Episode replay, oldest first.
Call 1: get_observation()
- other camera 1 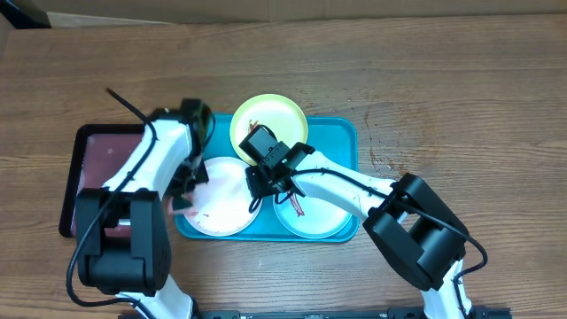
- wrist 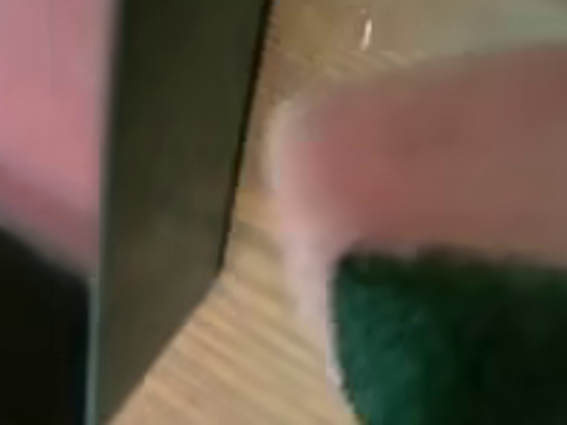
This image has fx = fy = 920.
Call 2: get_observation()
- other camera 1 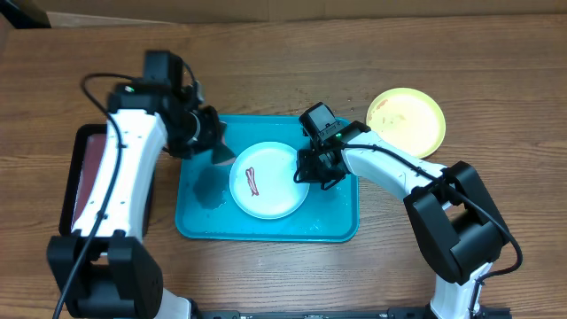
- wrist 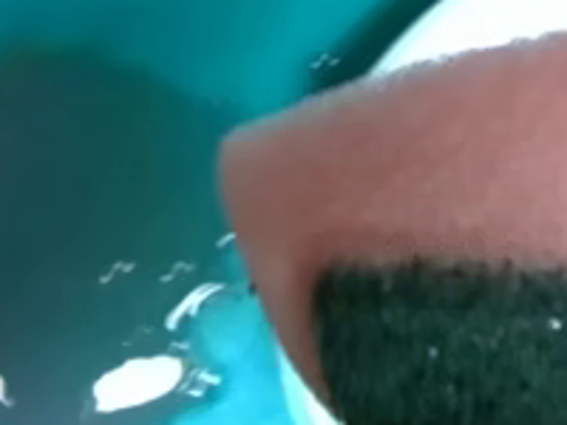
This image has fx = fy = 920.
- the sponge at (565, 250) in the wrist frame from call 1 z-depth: 71 mm
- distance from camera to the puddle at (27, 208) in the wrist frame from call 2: 230 mm
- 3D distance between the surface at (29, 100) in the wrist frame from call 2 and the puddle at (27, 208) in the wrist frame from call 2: 26 mm
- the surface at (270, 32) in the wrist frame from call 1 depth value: 162 mm
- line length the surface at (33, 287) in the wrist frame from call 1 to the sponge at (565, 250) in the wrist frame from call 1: 171 mm
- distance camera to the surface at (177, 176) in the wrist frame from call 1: 163 mm
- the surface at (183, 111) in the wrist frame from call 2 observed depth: 224 mm
